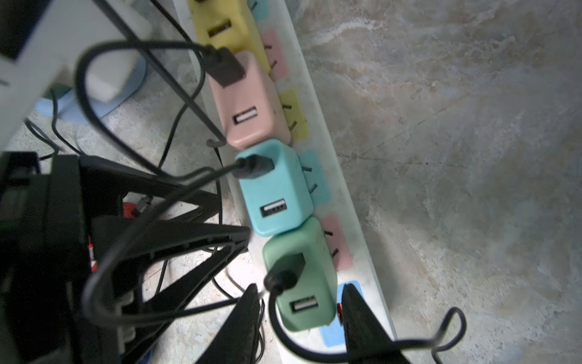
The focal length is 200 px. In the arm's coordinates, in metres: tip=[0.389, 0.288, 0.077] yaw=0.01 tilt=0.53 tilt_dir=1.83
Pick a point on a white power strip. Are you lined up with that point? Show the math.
White power strip: pixel (355, 220)
Going straight down, the gripper lands at: (297, 296)
Error right in the image ≈ 0.032 m
Error up in the image ≈ 0.028 m
Image right, in the arm's axes = (cos(yaw), sin(yaw)) = (cos(0.01), sin(0.01)) = (1.000, 0.010)
Image up, in the arm's axes = (-sin(yaw), cos(yaw)) = (-0.010, 1.000)
Move = error right · image right + error up · image up = 0.032 · (1.000, 0.010) + 0.028 · (-0.010, 1.000) = (0.032, 0.028) m
Goal = tip + move = (0.389, 0.288) + (0.032, 0.028) = (0.421, 0.316) m
Distance to move = √(0.032² + 0.028²) = 0.043 m
Lined up (within 0.02 m)? 0.043 ≥ 0.02, so no
